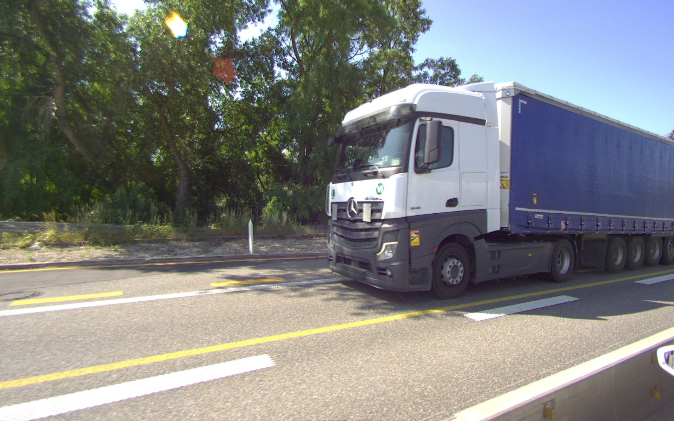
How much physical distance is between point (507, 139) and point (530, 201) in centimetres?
141

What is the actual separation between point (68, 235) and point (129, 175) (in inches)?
279

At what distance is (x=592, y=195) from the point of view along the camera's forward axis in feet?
28.4

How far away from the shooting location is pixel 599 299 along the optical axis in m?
6.23

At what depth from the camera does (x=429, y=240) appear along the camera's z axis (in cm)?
610

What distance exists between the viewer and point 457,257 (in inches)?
243

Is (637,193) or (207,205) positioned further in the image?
(207,205)

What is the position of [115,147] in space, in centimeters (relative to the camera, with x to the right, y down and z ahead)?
(-1101, -309, 1698)

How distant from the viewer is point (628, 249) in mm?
9870

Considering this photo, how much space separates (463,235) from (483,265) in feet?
2.75

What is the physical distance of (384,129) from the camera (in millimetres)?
7448

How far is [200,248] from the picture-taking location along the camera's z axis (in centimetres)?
1233

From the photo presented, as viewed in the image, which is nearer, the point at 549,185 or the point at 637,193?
the point at 549,185

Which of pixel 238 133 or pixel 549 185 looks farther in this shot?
pixel 238 133

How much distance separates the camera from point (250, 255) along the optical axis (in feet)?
33.9

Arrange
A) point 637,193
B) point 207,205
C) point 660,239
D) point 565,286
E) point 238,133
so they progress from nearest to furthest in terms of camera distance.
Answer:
point 565,286 < point 637,193 < point 660,239 < point 207,205 < point 238,133

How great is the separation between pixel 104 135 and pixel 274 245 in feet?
37.4

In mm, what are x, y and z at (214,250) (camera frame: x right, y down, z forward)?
(-4254, 1234, 11752)

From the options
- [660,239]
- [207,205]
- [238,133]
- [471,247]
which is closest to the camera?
[471,247]

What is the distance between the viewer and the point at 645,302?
6.15 meters

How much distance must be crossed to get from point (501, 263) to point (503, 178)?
1.64m

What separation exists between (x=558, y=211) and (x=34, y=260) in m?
12.6

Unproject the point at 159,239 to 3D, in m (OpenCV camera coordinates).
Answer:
(-6.43, 0.90, 12.37)
